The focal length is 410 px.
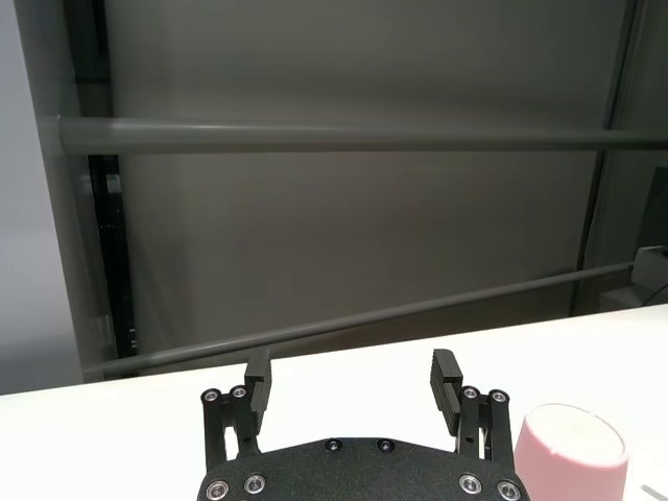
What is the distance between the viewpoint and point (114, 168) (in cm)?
73.1

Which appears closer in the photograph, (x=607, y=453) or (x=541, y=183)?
(x=607, y=453)

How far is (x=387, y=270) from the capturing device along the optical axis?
0.999 metres

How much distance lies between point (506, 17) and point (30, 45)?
95.7 cm

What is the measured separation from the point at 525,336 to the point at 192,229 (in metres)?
0.597

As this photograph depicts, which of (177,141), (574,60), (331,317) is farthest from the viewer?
(574,60)

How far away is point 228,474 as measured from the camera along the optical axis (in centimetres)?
9.7

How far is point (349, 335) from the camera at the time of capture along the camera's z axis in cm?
100.5

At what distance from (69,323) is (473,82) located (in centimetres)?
93.7

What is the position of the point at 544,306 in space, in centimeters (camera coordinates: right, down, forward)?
(67.4, 17.8, 128.3)

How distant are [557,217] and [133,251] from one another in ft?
3.732

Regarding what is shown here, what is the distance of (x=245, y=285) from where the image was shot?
861 mm

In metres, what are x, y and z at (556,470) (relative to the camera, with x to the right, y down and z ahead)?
(0.115, 0.112, 0.207)

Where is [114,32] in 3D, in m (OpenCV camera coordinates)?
(-0.356, -0.357, 0.667)

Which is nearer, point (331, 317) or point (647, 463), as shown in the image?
point (647, 463)

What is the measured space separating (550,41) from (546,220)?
0.477 m

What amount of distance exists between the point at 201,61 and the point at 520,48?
75.3 centimetres

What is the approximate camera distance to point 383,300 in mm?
1022

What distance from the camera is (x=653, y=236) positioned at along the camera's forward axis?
3.899ft

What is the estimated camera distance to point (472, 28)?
0.915 m

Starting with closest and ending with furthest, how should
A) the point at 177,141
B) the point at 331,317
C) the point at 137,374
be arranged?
the point at 177,141 → the point at 137,374 → the point at 331,317

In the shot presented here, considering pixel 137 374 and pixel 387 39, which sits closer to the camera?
pixel 137 374

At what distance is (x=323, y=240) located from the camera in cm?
90.3
